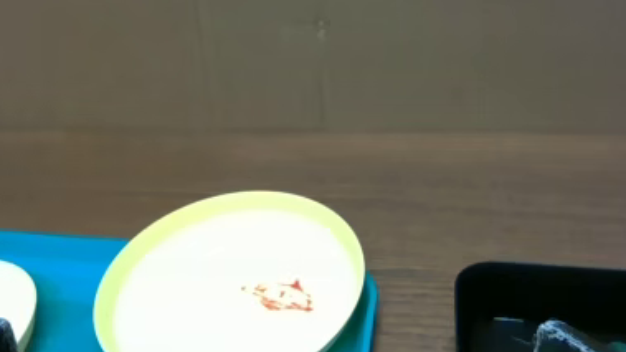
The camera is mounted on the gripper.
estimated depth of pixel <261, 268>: 39.8 cm
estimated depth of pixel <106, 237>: 48.6 cm
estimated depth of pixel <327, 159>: 58.8 cm
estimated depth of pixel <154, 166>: 61.4 cm
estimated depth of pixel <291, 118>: 66.2 cm
